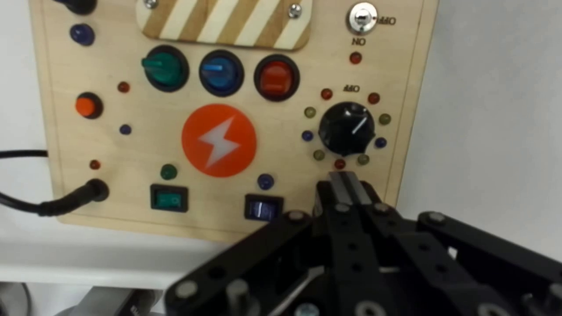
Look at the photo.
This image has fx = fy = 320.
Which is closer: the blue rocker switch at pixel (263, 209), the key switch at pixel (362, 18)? The key switch.
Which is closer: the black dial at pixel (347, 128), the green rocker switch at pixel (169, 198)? The black dial.
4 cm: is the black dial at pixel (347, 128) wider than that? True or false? False.
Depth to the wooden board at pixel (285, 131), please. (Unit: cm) 16.4 cm.
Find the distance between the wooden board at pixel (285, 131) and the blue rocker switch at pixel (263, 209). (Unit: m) 0.045 m.
